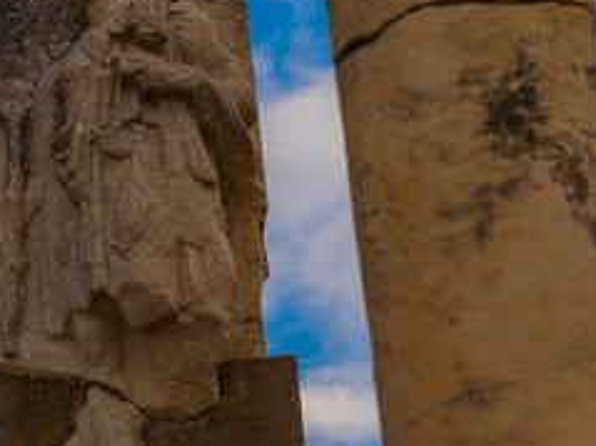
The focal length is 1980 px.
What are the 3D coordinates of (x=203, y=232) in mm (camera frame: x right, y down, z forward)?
(-438, 47, 9196)

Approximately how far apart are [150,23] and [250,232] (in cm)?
113

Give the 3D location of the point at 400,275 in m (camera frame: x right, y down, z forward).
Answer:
(0.30, 0.15, 5.89)

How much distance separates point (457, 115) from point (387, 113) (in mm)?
223

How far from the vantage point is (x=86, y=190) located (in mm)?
9283

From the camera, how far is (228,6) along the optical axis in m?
10.1

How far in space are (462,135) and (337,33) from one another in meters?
0.63

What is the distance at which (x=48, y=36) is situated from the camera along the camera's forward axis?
1004 centimetres

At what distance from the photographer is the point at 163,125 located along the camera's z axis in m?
9.39

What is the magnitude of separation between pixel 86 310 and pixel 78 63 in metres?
1.22

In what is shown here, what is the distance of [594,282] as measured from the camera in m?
5.79

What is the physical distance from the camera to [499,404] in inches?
222

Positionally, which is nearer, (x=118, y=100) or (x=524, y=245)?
(x=524, y=245)

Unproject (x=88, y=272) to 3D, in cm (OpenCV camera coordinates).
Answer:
(-97, 23, 916)

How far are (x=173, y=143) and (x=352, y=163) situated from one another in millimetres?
3322

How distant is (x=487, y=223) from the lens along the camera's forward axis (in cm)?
580

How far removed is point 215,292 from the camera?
9.15 metres

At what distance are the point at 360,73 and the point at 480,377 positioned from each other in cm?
106

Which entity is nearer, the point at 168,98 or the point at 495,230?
the point at 495,230

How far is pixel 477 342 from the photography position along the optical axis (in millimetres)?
5720
